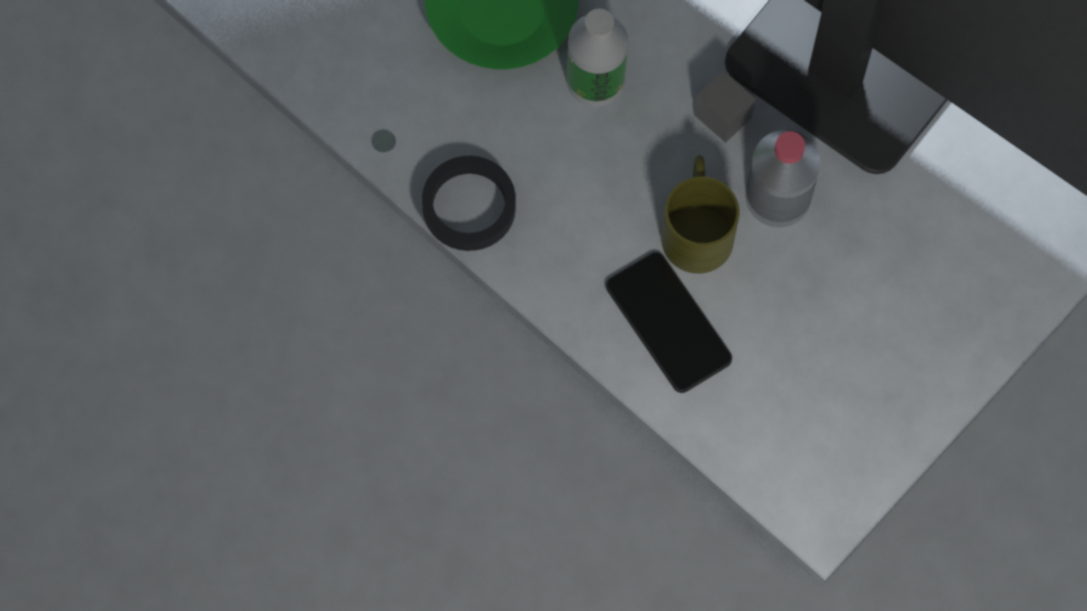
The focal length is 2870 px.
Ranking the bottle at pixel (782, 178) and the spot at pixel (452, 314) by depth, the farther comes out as the spot at pixel (452, 314).
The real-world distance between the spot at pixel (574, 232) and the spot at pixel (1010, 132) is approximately 0.46 metres.
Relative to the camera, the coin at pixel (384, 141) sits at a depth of 3.05 metres.
